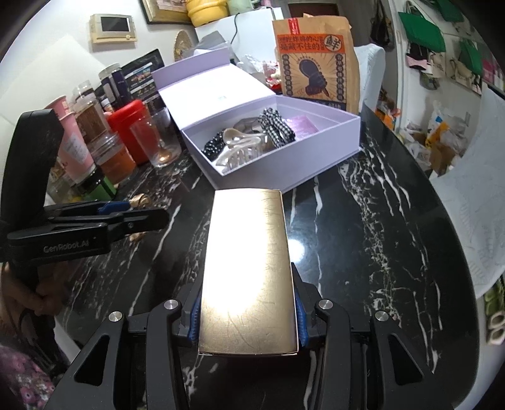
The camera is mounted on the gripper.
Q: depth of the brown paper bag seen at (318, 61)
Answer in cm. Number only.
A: 26.5
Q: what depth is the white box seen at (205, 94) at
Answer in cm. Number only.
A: 36.7
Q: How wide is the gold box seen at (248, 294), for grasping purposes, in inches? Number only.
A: 1.7
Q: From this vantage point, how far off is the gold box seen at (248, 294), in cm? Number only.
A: 8.6
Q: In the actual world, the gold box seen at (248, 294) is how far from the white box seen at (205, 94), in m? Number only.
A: 0.427
